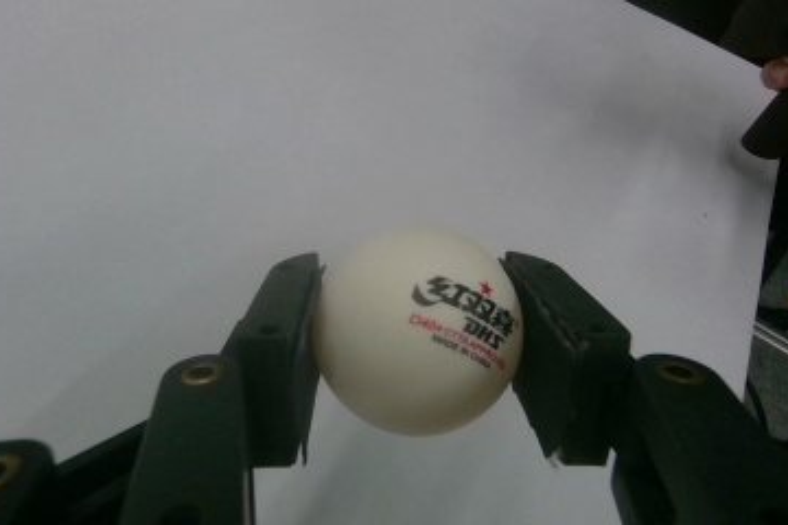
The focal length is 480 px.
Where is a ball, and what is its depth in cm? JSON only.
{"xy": [419, 329], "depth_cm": 7.0}
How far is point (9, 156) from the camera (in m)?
0.191
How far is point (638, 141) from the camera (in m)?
0.294
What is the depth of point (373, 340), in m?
0.072
